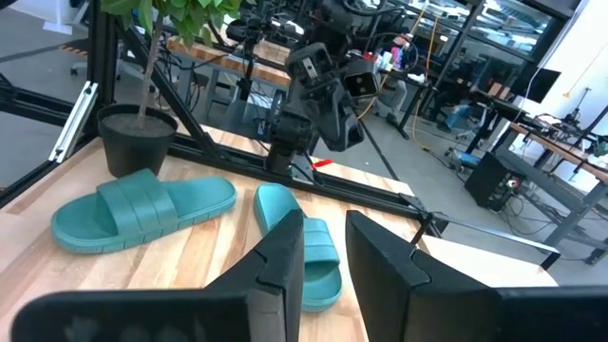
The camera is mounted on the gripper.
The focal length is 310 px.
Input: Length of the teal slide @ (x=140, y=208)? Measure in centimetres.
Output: 25.5 cm
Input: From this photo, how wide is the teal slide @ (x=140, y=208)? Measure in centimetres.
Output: 10.0 cm
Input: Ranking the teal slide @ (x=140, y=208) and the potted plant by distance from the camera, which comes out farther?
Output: The potted plant
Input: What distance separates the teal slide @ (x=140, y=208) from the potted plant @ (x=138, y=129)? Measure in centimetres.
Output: 15.8 cm
